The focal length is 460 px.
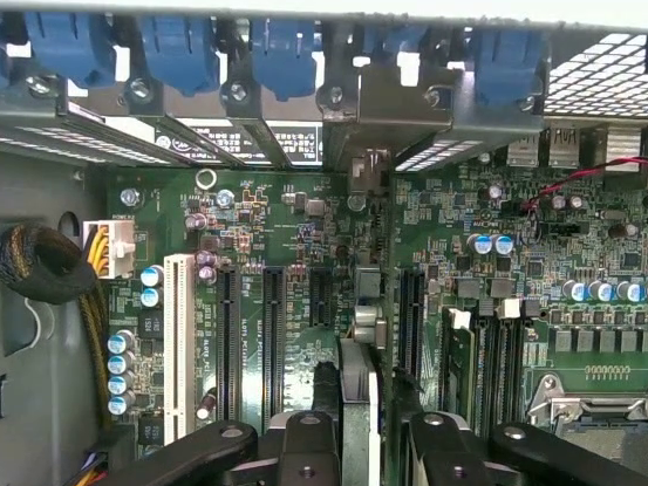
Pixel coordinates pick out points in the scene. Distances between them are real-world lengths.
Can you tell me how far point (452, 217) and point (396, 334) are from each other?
0.193 feet

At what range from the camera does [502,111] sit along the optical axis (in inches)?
3.80

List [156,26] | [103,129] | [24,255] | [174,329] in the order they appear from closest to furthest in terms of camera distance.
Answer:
[156,26] → [103,129] → [24,255] → [174,329]

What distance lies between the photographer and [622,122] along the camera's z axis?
0.556ft

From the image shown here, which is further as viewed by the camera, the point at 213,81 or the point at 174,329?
the point at 174,329

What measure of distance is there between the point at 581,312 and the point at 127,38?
0.210 metres

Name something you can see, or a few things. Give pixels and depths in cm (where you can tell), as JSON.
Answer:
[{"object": "long black connector", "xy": [411, 319], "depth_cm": 20.1}, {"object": "silver processor socket", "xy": [606, 423], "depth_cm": 21.0}, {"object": "gpu", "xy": [360, 360]}]

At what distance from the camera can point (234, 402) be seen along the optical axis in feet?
0.686

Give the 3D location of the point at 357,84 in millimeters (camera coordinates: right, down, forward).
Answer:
(7, -33, 96)

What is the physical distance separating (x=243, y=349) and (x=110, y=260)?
0.068m

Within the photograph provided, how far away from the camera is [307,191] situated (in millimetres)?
206

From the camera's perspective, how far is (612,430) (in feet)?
0.690

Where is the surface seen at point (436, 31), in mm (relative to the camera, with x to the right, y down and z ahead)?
(22, -41, 89)

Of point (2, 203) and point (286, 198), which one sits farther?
point (286, 198)

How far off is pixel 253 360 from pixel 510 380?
11.7cm

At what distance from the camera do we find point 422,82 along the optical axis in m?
0.095

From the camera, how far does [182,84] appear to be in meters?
0.089

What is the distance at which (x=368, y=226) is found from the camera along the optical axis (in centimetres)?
20.7
